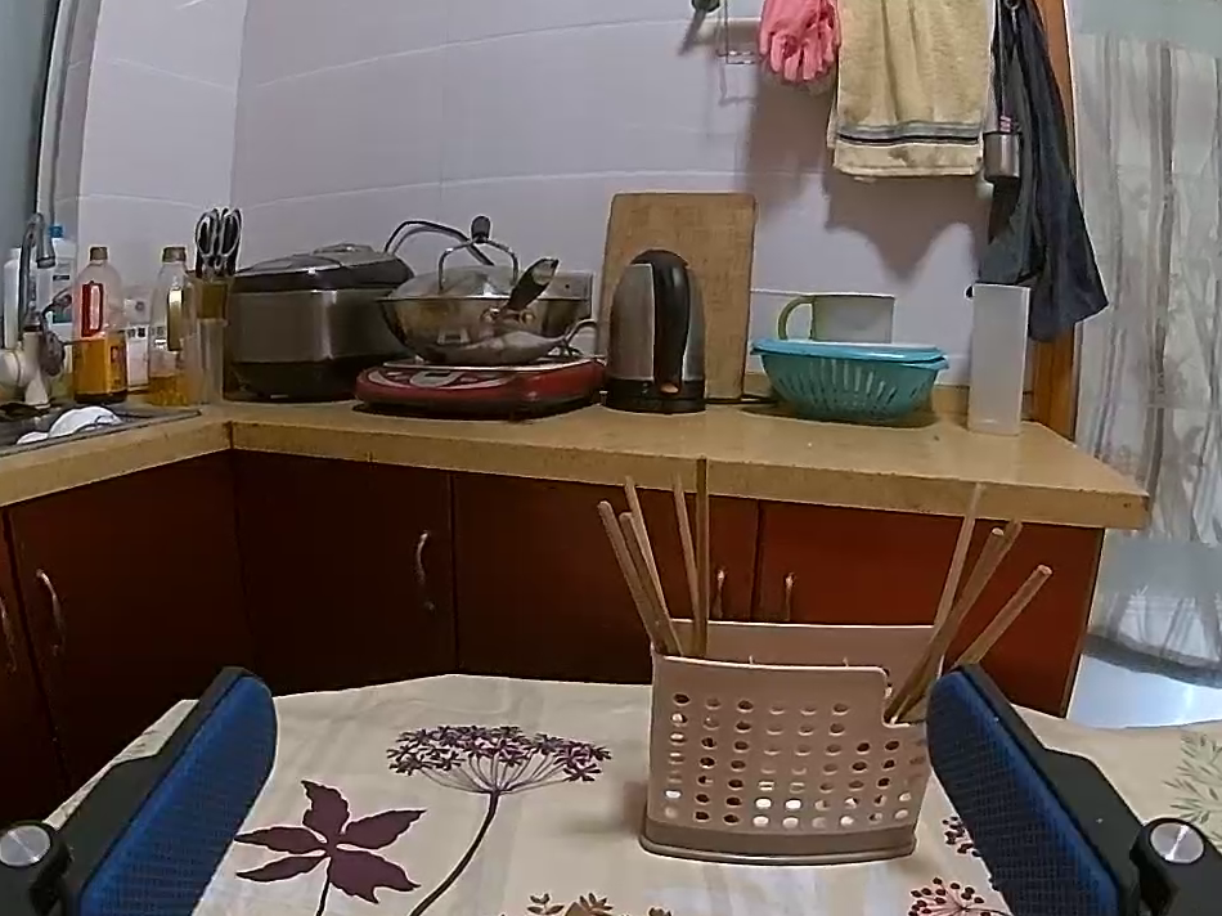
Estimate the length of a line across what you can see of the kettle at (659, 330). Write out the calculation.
Actual size ≈ 13.9 cm
Endpoints: (609, 330), (704, 330)
Size in pixels = 704 − 609 = 95 px
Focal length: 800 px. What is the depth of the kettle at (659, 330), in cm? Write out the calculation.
Distance from the camera = focal length × actual size / size in pixels = 800 × 13.9 / 95 = 117.1 cm
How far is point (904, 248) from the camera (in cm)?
124.1
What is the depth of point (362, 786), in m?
0.527
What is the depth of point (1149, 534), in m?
1.334
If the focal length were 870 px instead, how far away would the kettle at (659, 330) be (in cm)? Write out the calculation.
Distance from the camera = focal length × actual size / size in pixels = 870 × 13.9 / 95 = 127.3 cm
